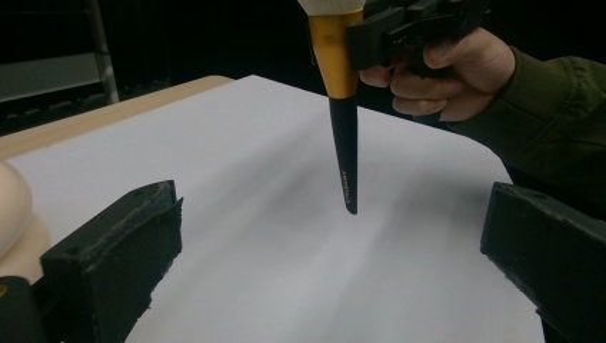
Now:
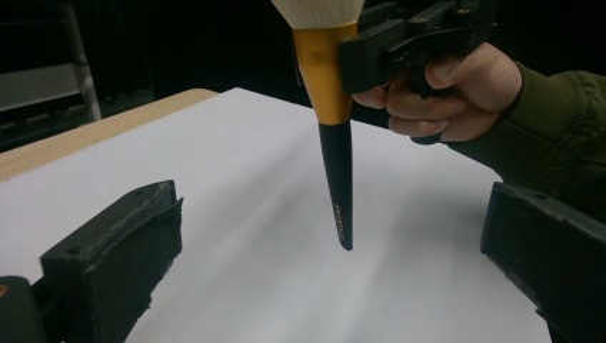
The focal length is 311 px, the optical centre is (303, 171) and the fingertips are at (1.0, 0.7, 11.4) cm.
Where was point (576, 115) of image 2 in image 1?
[566, 96]
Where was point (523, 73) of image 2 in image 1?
[517, 57]
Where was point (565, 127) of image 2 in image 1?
[555, 107]
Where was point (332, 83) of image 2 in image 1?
[341, 62]
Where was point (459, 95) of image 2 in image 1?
[457, 76]
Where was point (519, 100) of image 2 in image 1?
[512, 81]
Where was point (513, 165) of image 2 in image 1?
[507, 143]
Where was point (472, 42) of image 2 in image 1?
[463, 26]
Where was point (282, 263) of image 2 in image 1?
[291, 231]
